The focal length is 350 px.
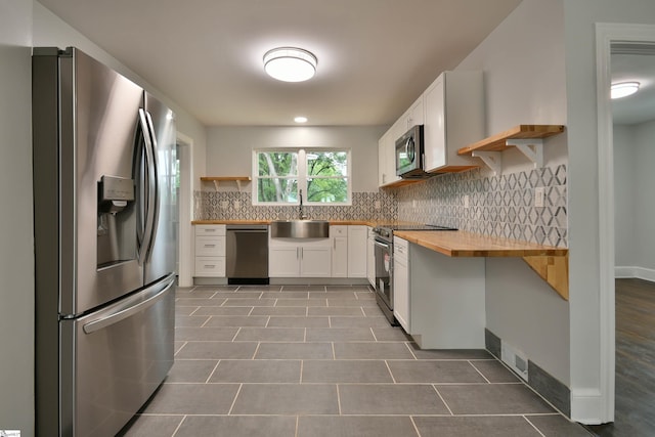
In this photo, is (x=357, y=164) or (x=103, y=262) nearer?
(x=103, y=262)

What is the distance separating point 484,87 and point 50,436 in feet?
10.4

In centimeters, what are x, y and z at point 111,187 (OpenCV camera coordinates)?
(-93, -13, 148)

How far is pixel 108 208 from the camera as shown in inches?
59.4

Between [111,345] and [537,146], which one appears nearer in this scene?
[111,345]

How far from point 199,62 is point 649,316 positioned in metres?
4.77

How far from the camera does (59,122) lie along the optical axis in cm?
132

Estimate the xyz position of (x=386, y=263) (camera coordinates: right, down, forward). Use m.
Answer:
(0.57, 0.44, 3.36)

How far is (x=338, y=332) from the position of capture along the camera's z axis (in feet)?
9.79

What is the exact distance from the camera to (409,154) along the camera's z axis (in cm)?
326

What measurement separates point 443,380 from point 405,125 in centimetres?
249

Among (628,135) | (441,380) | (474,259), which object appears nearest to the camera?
(441,380)

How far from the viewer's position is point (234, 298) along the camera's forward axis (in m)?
4.18

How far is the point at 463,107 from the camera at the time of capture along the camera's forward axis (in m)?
2.61

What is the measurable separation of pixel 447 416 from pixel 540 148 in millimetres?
1526

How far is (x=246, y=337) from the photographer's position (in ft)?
9.37

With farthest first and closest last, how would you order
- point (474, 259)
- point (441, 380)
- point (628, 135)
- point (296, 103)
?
point (628, 135)
point (296, 103)
point (474, 259)
point (441, 380)

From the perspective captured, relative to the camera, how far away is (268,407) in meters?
1.83

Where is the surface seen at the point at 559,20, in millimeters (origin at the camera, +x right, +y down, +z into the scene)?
(1193, -1017, 1777)

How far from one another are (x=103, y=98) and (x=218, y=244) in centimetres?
363

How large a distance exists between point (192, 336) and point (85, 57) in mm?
2210

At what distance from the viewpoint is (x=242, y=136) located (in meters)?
5.43

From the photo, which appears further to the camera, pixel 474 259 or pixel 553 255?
pixel 474 259
